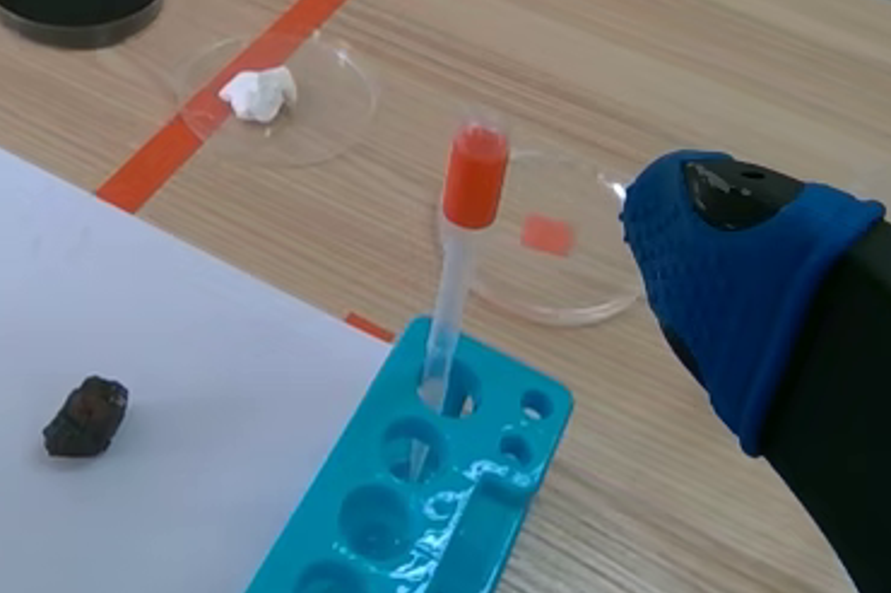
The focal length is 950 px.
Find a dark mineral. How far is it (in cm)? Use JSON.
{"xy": [90, 418], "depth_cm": 29.3}
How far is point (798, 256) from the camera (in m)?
0.086
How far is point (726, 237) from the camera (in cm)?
9.5
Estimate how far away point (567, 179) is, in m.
0.420
